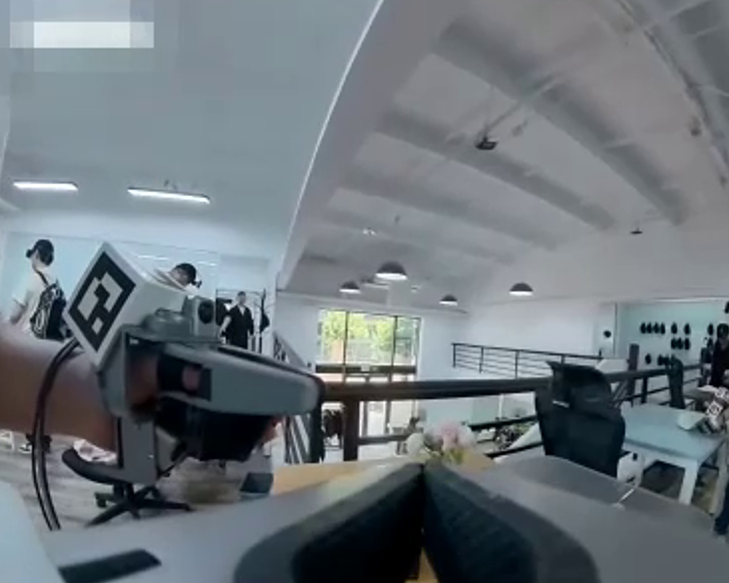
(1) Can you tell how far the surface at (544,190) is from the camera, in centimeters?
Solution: It's about 411 centimeters away.
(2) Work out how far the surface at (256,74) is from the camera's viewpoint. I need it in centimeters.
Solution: Maybe 281 centimeters.
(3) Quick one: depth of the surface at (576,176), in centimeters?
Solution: It's about 364 centimeters away.
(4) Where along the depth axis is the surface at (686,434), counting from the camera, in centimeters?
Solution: Somewhere near 94 centimeters.
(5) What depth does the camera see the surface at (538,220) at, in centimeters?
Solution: About 531 centimeters from the camera.
